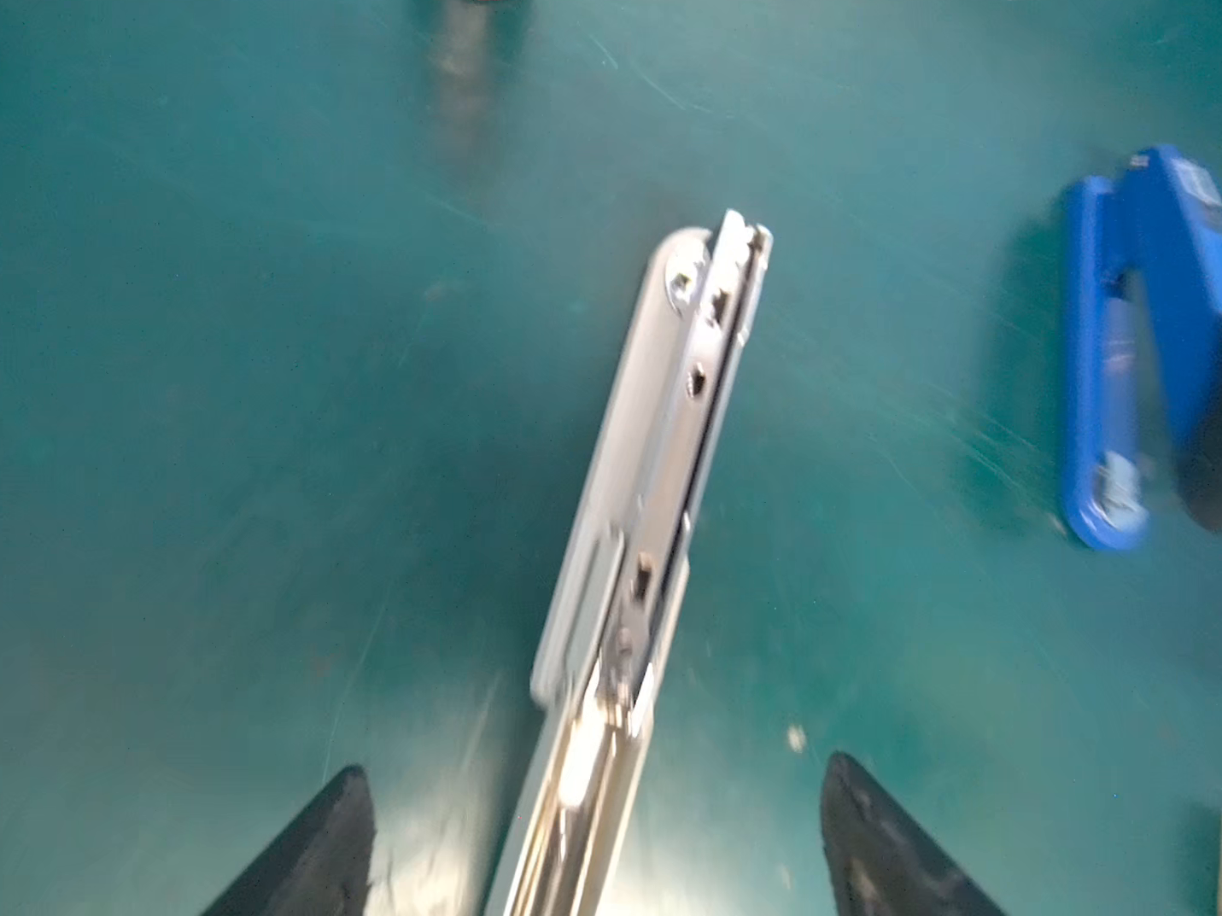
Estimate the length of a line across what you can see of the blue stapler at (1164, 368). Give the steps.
Actual size ≈ 14.1 cm
Edges: (1131, 160), (1187, 509)
Size in the image = √((1187 - 1131)² + (509 - 160)²) = 353 px
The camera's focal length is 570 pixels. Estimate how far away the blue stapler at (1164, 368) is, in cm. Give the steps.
Depth = focal length × actual size / size in the image = 570 × 14.1 / 353 = 22.8 cm
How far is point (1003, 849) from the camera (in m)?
0.200
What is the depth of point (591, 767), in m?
0.154
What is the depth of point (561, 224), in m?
0.190
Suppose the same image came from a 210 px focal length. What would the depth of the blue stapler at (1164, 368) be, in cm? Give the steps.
Depth = focal length × actual size / size in the image = 210 × 14.1 / 353 = 8.4 cm
